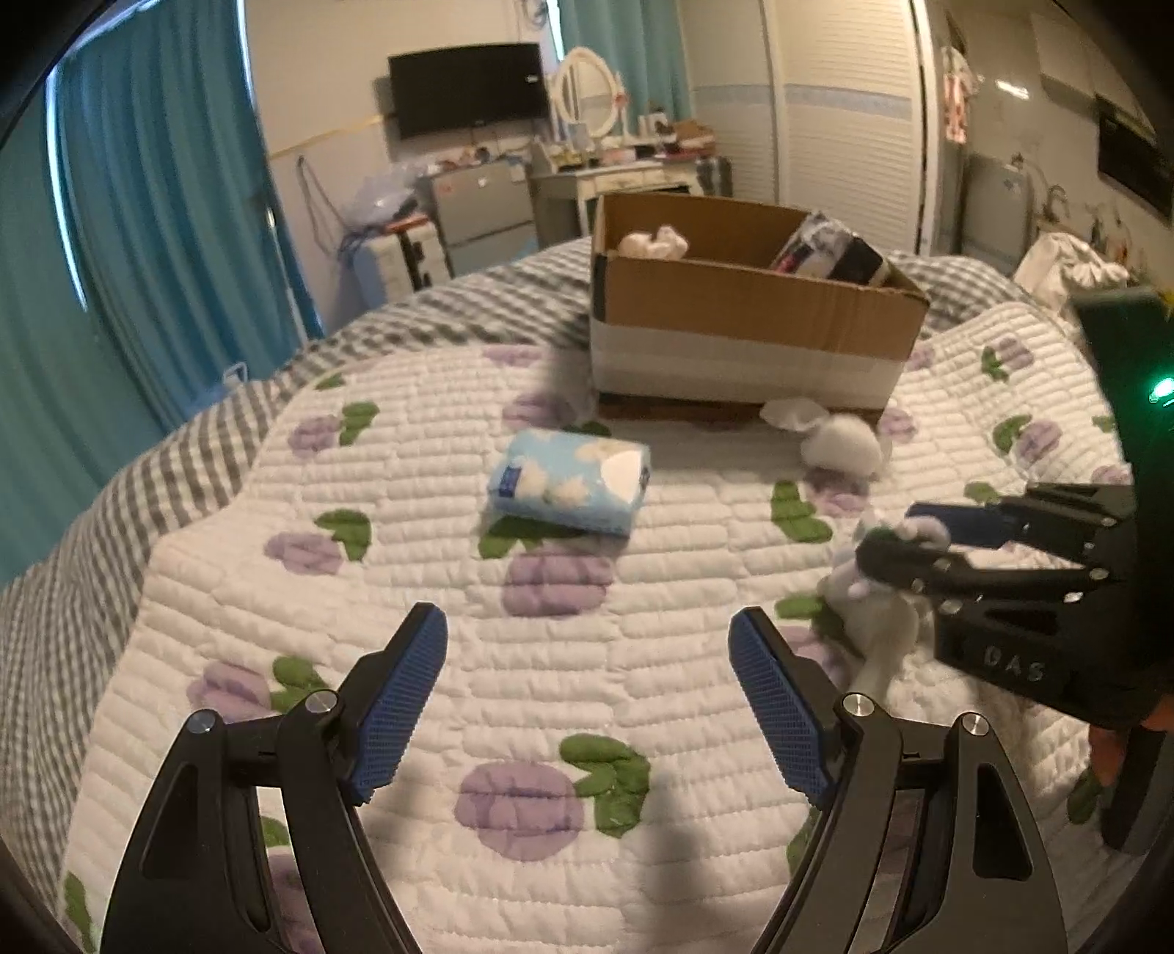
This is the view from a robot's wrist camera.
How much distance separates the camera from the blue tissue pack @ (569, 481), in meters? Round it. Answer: The camera is 0.22 meters from the blue tissue pack @ (569, 481).
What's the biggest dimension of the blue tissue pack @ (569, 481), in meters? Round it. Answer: close to 0.07 meters
